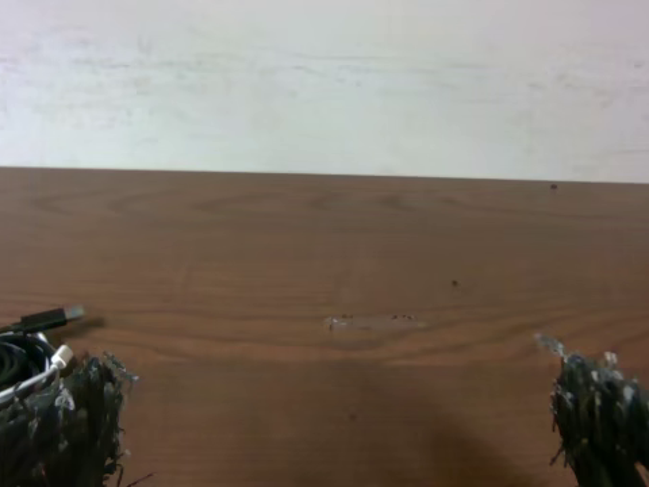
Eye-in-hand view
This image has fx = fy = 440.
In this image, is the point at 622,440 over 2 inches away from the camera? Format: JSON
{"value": true}

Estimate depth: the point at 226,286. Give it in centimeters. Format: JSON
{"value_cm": 39.8}

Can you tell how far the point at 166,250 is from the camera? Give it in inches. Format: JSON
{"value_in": 17.4}

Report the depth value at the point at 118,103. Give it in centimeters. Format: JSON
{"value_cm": 56.4}

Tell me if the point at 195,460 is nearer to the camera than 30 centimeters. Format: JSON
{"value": true}

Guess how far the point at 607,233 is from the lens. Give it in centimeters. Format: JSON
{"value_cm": 50.7}

